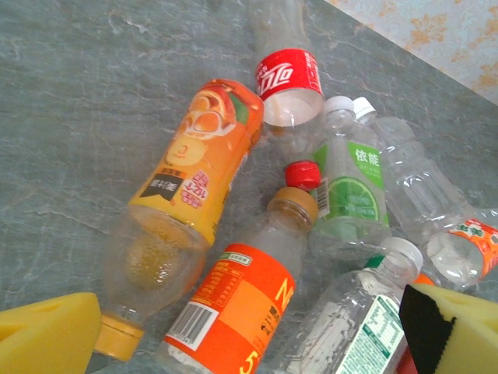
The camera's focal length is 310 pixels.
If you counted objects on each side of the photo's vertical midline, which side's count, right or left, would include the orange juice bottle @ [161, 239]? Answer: Left.
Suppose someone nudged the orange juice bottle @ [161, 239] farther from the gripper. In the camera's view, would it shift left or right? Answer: Left.
